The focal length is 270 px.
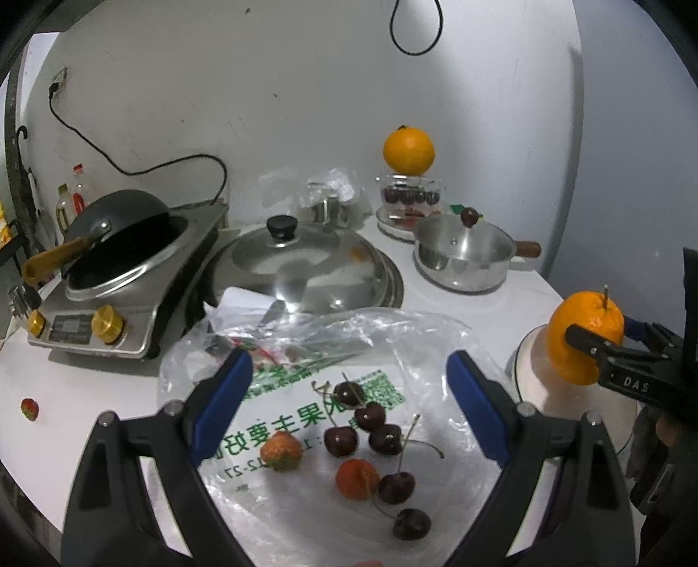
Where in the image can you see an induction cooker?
(109, 305)

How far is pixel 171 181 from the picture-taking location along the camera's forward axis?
1.728 feet

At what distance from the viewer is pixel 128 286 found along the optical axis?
26.4cm

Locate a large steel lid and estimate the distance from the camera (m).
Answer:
(306, 271), 0.325 m

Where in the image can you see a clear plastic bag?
(306, 349)

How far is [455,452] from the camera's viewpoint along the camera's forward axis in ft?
0.590

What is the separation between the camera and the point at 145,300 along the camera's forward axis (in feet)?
0.809

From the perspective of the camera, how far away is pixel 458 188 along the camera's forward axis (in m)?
0.618

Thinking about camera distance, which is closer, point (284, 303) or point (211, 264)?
point (284, 303)

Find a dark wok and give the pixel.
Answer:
(114, 223)

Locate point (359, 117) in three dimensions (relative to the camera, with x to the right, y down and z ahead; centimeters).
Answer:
(2.6, -36.0, 51.0)

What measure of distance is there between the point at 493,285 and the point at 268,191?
51.0 cm

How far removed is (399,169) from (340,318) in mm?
327

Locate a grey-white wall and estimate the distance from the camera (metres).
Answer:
[284, 87], 0.454 metres

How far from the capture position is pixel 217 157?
0.519 meters

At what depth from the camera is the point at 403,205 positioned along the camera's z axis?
0.487 metres

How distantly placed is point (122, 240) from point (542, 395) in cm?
64.0

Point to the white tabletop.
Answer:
[87, 393]

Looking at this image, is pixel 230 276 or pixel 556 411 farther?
pixel 230 276

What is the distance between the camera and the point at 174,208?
563 millimetres

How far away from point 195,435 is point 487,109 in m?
0.756

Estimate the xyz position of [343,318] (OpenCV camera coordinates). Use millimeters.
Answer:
(-4, 34, 244)

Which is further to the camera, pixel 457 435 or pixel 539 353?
pixel 539 353
